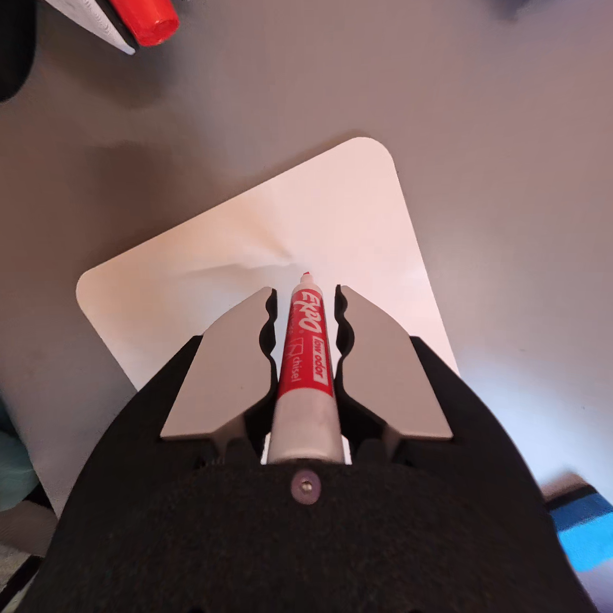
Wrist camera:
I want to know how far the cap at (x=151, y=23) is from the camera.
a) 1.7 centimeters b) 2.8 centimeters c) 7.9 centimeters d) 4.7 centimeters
c)
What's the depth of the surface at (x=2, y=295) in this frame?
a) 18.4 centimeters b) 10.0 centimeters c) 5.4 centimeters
a)
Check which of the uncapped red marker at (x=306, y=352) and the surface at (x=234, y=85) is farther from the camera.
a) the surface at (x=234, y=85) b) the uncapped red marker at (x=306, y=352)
a)
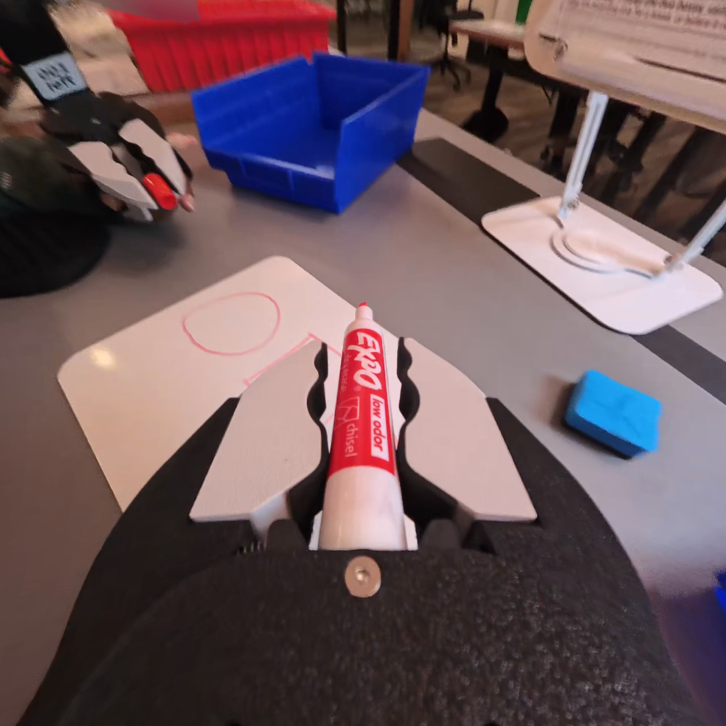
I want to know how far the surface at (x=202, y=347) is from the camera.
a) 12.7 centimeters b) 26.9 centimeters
b)
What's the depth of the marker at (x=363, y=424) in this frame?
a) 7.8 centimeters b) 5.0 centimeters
a)
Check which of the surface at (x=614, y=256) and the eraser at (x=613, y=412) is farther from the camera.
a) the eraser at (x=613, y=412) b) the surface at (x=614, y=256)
b)
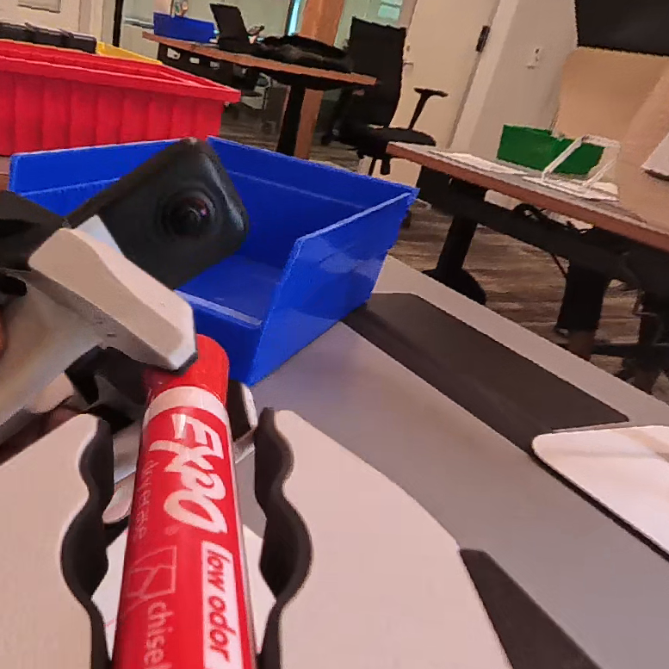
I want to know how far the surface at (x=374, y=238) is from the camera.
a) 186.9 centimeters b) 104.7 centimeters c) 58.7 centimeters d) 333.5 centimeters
c)
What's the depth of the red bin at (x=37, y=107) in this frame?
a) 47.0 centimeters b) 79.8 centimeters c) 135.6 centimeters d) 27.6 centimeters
b)
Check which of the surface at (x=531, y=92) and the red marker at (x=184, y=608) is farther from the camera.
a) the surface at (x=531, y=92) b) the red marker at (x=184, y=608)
a)
